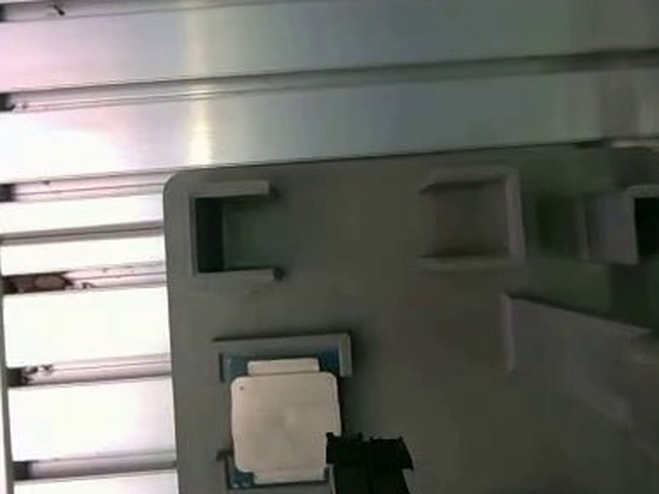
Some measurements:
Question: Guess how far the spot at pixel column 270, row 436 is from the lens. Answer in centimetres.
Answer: 27.5 cm.

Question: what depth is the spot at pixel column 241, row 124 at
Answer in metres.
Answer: 0.293 m.

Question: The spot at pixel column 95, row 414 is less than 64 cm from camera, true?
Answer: Yep.

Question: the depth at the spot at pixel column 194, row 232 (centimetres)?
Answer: 25.1 cm.

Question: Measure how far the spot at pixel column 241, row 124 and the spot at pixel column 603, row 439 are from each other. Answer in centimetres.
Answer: 20.7 cm.

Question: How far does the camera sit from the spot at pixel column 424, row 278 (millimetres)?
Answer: 291 mm.

